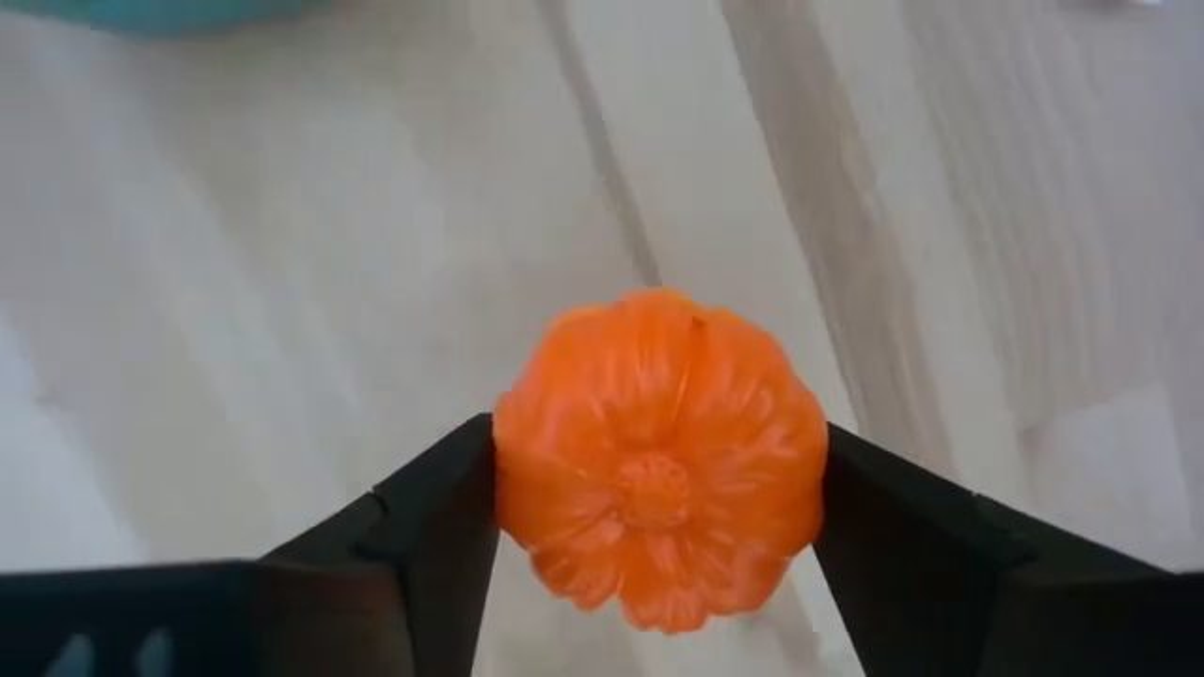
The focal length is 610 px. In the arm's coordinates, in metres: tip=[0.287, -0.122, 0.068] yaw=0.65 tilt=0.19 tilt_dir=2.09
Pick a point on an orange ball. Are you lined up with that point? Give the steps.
Orange ball: at (659, 457)
Spot straight below the gripper: (663, 450)
Error right in the picture ≈ -0.003 m
Error up in the picture ≈ 0.007 m
Picture right, in the arm's axes = (cos(yaw), sin(yaw)) = (cos(0.65), sin(0.65)) = (0.796, 0.605)
Picture up, in the arm's axes = (-sin(yaw), cos(yaw)) = (-0.605, 0.796)
Move = error right · picture right + error up · picture up = -0.003 · (0.796, 0.605) + 0.007 · (-0.605, 0.796) = (-0.007, 0.004) m
Target = tip + move = (0.287, -0.122) + (-0.007, 0.004) = (0.280, -0.118) m
Distance to move = √((-0.007)² + 0.004²) = 0.008 m
Lined up (within 0.02 m)? 0.008 < 0.02, so yes
